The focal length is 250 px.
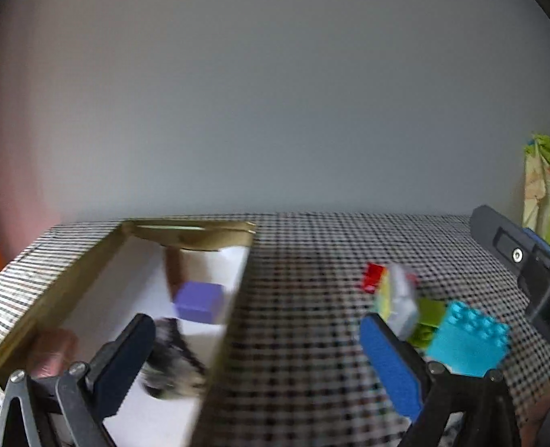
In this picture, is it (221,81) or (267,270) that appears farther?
(221,81)

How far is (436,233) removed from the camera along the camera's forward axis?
418 mm

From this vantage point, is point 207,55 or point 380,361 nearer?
point 380,361

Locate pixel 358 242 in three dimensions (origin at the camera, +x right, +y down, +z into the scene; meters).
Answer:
(0.134, 0.029, 0.380)

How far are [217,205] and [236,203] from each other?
40 millimetres

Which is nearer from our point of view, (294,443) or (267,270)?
(294,443)

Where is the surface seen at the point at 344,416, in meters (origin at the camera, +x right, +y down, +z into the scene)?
(0.055, 0.142, 0.138)

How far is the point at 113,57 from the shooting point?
337mm

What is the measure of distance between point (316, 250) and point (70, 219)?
0.591 m

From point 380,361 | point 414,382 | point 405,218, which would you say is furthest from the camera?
point 405,218

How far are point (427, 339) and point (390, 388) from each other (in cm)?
16.4

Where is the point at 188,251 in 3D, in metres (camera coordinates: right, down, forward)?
(-0.120, 0.038, 0.325)

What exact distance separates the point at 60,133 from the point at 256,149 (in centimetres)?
46.5

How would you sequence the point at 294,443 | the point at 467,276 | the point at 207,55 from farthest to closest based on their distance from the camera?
1. the point at 207,55
2. the point at 467,276
3. the point at 294,443

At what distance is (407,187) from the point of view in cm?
47.3

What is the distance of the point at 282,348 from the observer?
202 mm

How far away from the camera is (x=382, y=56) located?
1.185ft

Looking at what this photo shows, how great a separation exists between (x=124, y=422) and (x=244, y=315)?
158mm

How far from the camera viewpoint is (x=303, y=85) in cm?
39.5

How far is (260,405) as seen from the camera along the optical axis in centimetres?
15.0

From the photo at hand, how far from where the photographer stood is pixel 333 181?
470 mm

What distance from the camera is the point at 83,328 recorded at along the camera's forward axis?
0.594 feet

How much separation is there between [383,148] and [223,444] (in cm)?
50.7
